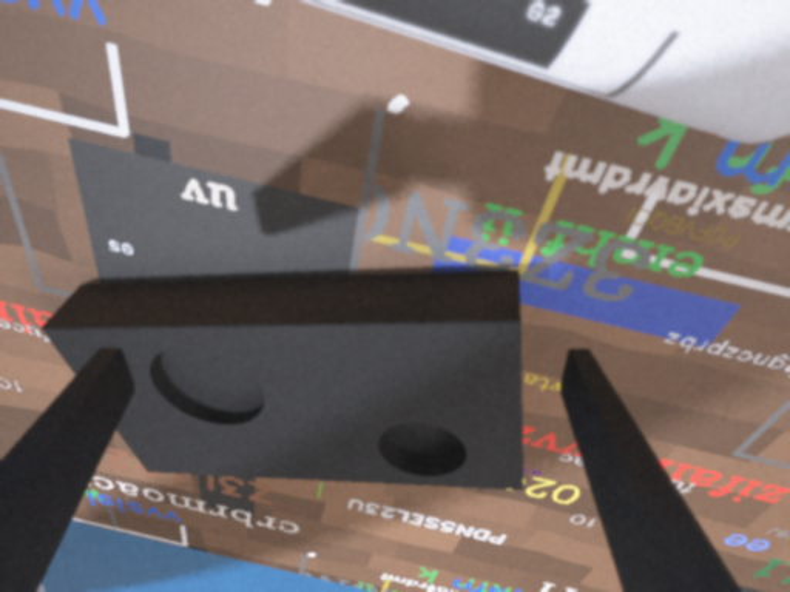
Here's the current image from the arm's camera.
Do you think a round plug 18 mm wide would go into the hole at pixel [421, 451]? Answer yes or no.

Yes.

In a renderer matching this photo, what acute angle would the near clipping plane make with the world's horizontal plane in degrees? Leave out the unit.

41

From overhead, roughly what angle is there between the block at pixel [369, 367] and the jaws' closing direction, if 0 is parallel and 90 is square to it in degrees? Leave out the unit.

9

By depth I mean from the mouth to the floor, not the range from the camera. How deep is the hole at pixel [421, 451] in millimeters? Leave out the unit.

9

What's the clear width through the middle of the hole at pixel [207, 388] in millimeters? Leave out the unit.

36

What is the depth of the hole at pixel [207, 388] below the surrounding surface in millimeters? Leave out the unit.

5

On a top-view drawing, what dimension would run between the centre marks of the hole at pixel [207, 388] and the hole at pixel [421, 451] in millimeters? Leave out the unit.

70

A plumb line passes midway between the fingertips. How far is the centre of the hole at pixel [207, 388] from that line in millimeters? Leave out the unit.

66

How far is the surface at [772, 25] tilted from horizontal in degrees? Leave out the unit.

19

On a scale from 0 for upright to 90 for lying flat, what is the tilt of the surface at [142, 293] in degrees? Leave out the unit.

0

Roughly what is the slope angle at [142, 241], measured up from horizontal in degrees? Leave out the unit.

0

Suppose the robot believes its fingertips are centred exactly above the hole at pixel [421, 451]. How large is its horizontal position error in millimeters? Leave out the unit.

63

